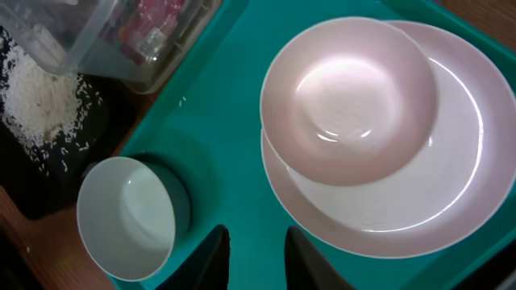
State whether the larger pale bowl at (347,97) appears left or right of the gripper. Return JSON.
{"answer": "right"}
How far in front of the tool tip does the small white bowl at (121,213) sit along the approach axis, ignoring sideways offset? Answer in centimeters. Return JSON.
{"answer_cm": 16.6}
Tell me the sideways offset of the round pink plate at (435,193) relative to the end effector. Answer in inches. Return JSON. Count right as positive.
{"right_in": 5.7}
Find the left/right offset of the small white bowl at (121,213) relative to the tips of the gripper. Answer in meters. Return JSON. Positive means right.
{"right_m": -0.156}
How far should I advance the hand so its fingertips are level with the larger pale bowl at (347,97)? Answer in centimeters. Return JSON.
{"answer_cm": 15.1}
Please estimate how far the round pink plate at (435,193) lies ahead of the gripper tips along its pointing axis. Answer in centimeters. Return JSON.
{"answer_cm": 10.3}
